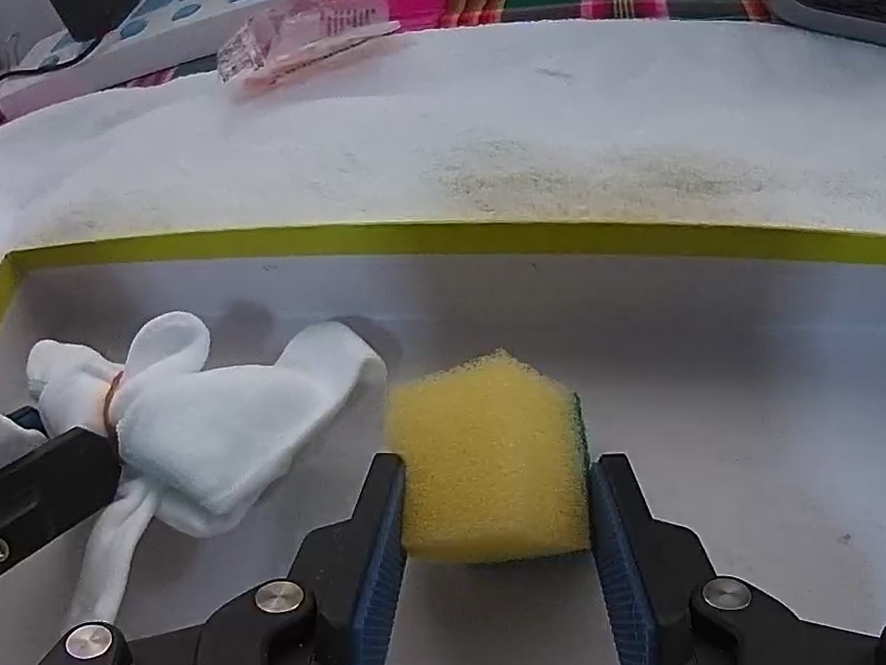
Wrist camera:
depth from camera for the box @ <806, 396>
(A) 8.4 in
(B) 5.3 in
B
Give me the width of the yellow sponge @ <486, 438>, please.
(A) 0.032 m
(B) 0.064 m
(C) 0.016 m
A
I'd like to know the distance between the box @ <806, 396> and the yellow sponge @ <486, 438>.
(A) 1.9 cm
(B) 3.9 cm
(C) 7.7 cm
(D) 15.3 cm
C
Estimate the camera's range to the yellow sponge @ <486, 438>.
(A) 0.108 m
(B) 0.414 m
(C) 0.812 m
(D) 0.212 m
A
